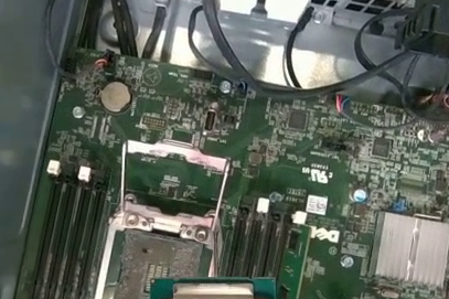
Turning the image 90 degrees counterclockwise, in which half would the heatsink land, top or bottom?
Top

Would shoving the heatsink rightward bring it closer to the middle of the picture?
No

